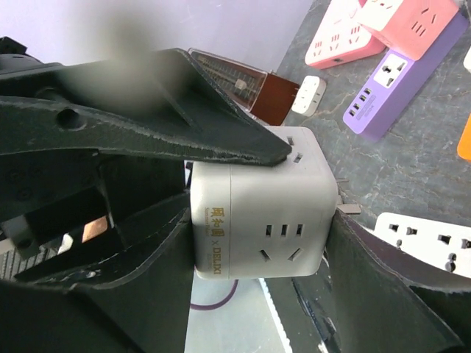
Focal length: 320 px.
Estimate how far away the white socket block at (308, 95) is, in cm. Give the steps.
Real size ≈ 6.5 cm
Opposite edges: (301, 113), (317, 77)
Size in pixels = sqrt((317 - 301)^2 + (113 - 77)^2) = 39 px
Depth = focal length * real size / size in pixels = 320 * 6.5 / 39 = 53.3 cm
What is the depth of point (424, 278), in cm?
6.9
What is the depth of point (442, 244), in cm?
25.6
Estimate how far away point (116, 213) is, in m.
0.17
